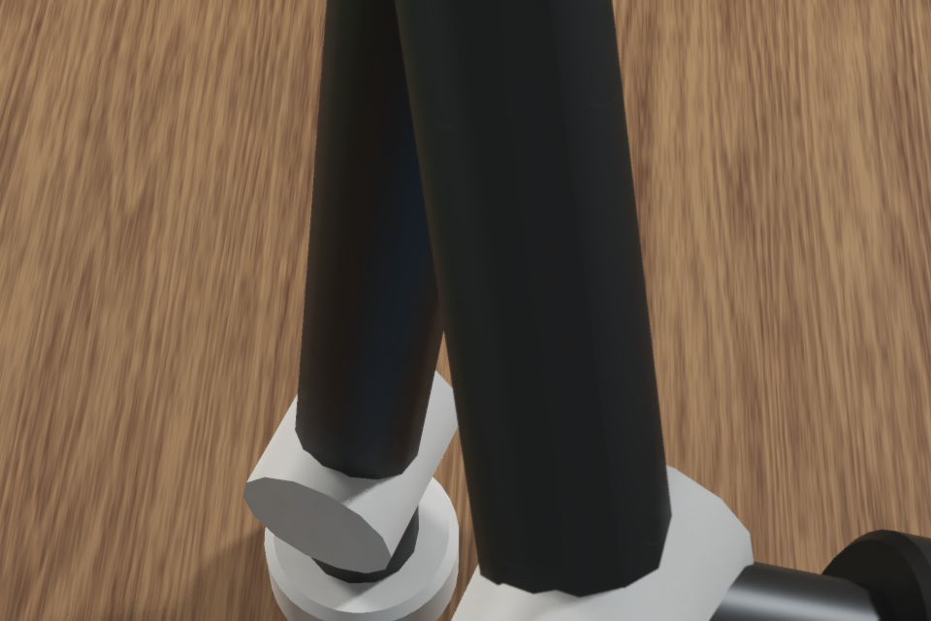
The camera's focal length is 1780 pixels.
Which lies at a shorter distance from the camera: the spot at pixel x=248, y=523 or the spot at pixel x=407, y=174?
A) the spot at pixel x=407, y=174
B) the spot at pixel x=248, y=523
A
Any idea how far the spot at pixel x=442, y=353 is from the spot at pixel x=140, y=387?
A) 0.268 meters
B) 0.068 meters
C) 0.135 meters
C
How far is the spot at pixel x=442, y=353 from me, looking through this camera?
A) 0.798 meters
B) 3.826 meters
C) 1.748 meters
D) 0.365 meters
A
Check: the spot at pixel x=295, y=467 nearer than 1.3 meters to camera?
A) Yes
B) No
A
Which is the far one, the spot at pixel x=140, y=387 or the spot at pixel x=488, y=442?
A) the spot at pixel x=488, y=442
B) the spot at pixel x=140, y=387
B
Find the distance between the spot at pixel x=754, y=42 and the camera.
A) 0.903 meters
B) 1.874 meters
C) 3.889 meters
A
